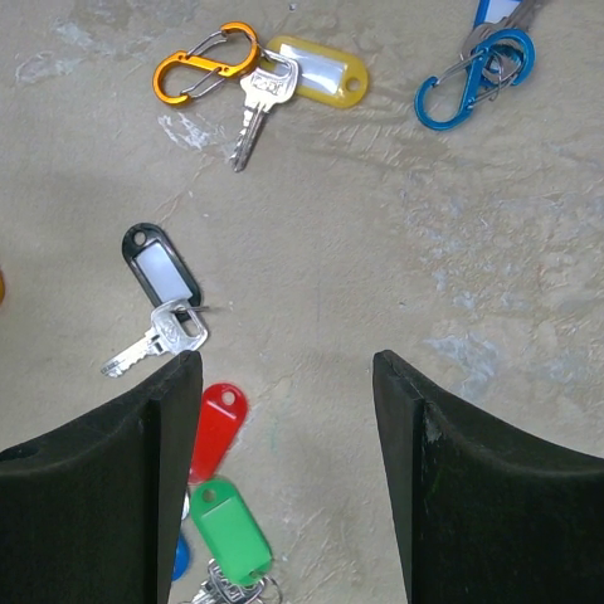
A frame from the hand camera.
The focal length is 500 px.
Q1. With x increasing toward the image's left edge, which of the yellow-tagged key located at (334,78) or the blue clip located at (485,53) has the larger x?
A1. the yellow-tagged key

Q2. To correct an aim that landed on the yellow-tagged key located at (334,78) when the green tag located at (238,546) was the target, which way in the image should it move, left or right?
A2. left

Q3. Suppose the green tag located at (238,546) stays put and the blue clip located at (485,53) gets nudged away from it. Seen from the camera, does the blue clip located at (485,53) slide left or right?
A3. right

